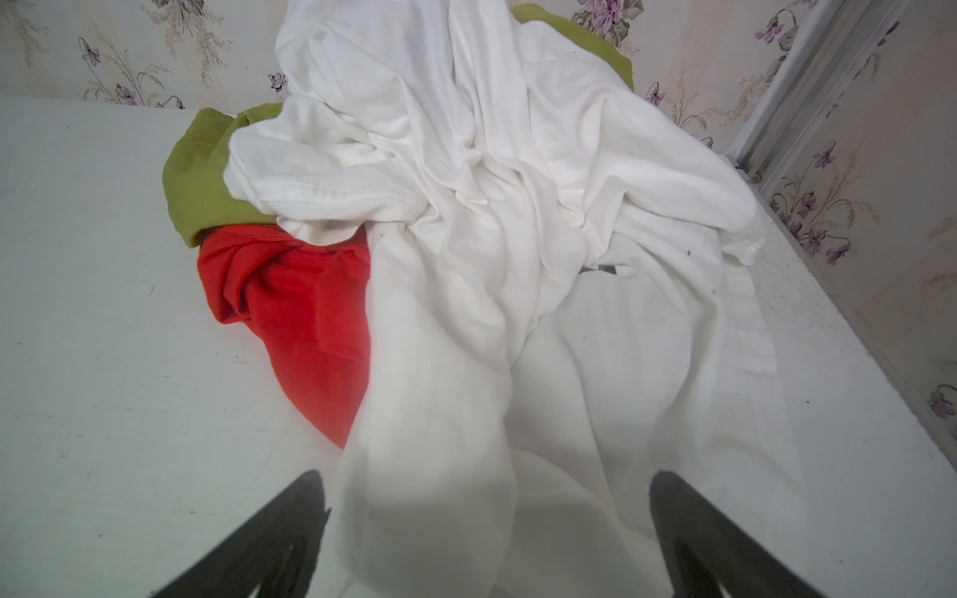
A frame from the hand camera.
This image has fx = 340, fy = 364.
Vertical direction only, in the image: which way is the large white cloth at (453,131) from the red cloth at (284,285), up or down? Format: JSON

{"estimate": "up"}

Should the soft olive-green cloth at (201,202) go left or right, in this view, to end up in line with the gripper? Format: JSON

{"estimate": "right"}

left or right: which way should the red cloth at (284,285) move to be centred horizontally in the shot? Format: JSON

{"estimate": "right"}

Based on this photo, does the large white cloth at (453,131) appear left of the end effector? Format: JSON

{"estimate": true}

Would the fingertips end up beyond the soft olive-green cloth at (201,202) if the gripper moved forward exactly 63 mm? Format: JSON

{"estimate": false}

